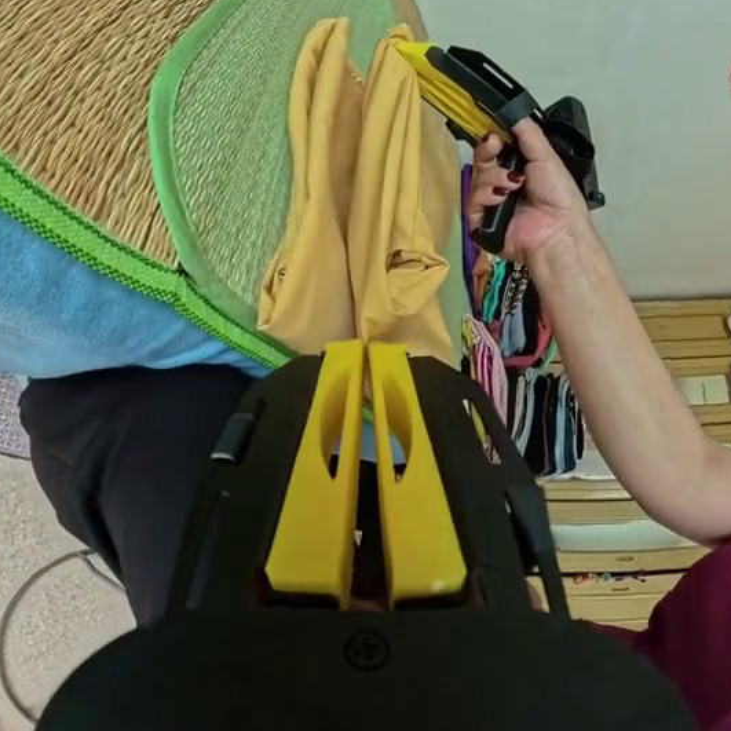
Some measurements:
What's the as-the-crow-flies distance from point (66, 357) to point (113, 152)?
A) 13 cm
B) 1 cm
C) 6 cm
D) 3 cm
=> A
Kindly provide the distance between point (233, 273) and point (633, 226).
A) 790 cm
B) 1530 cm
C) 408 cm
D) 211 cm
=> D
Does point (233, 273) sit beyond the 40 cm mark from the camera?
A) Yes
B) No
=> B
